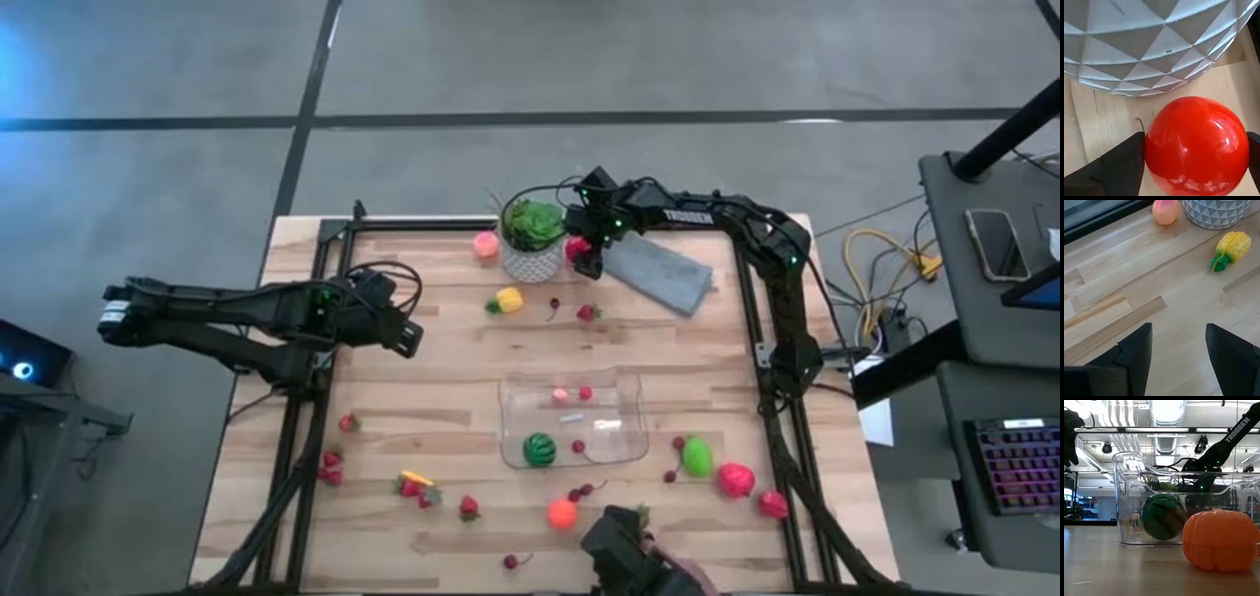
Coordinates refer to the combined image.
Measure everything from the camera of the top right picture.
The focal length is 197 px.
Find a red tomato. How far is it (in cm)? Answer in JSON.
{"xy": [1197, 148], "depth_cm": 8.5}
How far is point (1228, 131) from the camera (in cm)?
8.9
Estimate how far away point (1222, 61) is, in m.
0.14
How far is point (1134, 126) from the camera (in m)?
0.13
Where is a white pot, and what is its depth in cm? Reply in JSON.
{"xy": [1122, 41], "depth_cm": 4.9}
